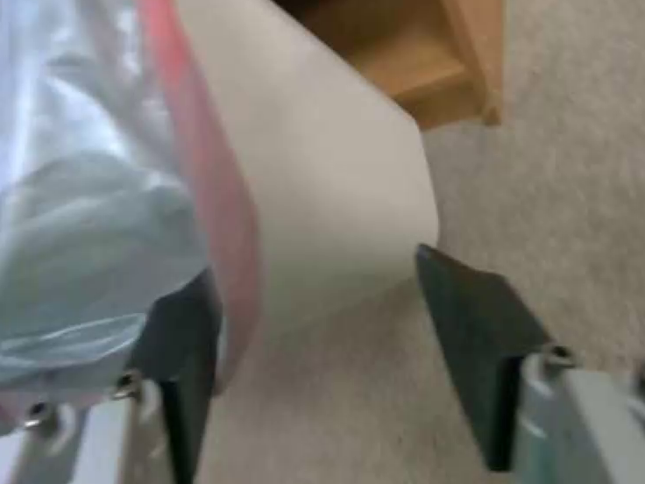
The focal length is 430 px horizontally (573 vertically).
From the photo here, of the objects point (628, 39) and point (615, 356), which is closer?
point (615, 356)

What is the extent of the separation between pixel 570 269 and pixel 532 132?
130 mm

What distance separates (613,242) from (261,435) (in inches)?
15.68

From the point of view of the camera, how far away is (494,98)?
0.494 meters

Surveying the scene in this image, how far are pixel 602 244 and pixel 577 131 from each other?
101 mm

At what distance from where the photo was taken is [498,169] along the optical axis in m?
0.483

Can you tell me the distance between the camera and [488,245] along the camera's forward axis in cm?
45.4

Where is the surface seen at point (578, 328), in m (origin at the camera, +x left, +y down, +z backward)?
(-0.222, 0.056, -0.384)

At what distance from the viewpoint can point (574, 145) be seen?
44.8 centimetres

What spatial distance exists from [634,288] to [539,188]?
0.111m

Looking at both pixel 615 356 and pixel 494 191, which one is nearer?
pixel 615 356

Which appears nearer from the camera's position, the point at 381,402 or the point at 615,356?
the point at 615,356

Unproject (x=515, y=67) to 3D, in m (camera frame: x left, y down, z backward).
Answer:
(-0.227, -0.155, -0.518)

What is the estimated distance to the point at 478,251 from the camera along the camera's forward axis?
1.502 feet

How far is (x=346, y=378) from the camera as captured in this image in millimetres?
485

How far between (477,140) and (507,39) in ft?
0.367

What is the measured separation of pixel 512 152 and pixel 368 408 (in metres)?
0.262

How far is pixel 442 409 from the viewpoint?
0.419 m

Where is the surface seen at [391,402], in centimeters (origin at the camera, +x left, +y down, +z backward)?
(-7.1, 12.5, -44.9)

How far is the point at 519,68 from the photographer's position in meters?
0.515

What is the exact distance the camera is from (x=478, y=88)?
0.482 metres
